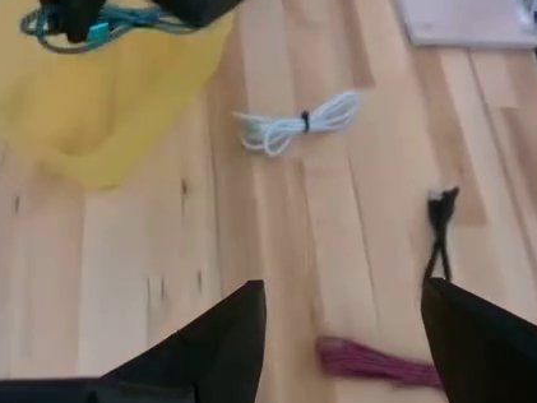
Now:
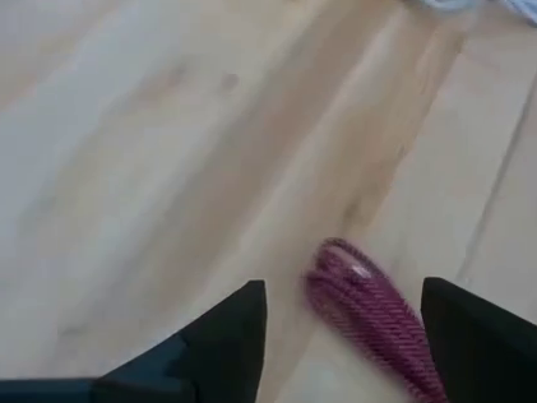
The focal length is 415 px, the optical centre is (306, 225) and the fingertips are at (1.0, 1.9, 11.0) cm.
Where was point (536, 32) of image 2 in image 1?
[334, 132]
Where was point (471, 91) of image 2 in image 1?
[324, 194]
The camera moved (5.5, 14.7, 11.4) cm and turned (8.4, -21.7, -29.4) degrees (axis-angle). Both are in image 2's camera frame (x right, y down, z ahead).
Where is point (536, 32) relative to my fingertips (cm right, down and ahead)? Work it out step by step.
Match in image 1: (334, 132)
Lens distortion: small
Corrected for the turn = (334, 132) rotated by (-8.4, 21.7, 29.4) degrees = (528, 256)
Shift in y = 256 - 32 = 224 px
Pixels from centre = 256 - 225 = 31 px
Depth = (focal length · move down - pixels from centre · move ahead) / shift = (415 · 14.7 - 31 · 11.4) / 224 = (6100.5 - 353.4) / 224 = 5747.1 / 224 = 25.7 cm
Right of the camera ≈ 14.5 cm
Down from the camera ≈ -12.1 cm
Offset = (right, down, depth) - fingertips = (14.5, -12.1, 25.7) - (1.0, 1.9, 11.0) = (13.5, -14.0, 14.7) cm
Is that point where the fingertips would close? no
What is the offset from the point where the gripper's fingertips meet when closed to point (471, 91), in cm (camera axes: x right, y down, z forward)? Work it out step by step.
Match in image 1: (324, 194)
Lens distortion: small
Corrected for the turn = (324, 194) rotated by (-8.4, 21.7, 29.4) degrees = (484, 310)
Shift in y = 310 - 91 = 219 px
Pixels from centre = 310 - 225 = 85 px
Depth = (focal length · move down - pixels from centre · move ahead) / shift = (415 · 14.7 - 85 · 11.4) / 219 = (6100.5 - 969) / 219 = 5131.5 / 219 = 23.4 cm
Right of the camera ≈ 9.4 cm
Down from the camera ≈ -7.7 cm
Offset = (right, down, depth) - fingertips = (9.4, -7.7, 23.4) - (1.0, 1.9, 11.0) = (8.4, -9.6, 12.4) cm
Is that point where the fingertips would close? no
